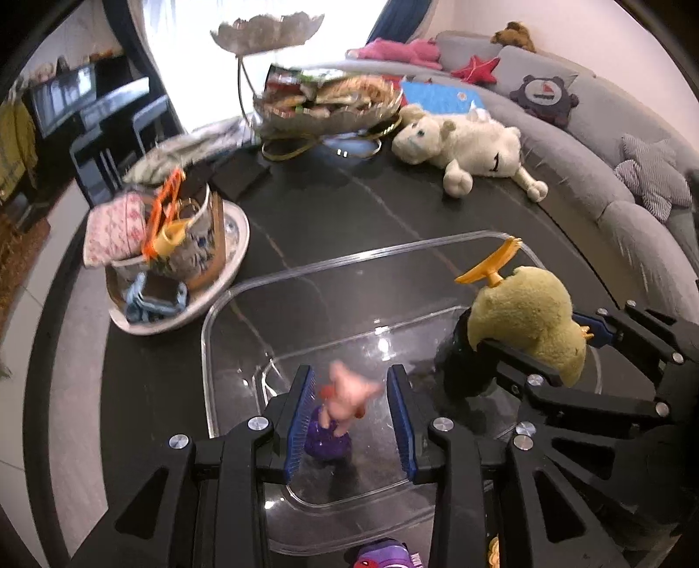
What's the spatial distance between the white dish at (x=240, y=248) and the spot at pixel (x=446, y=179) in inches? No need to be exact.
11 inches or so.
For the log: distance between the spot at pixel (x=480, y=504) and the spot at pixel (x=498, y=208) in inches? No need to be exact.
About 17 inches, straight-line.
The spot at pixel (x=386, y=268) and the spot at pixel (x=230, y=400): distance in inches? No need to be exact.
The distance is about 5 inches.
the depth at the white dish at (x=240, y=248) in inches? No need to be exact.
It's roughly 11 inches from the lens.
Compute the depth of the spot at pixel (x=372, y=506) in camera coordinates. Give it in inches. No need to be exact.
Maybe 6 inches.
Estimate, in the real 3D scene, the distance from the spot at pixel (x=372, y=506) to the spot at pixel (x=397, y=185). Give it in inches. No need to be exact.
16 inches or so.
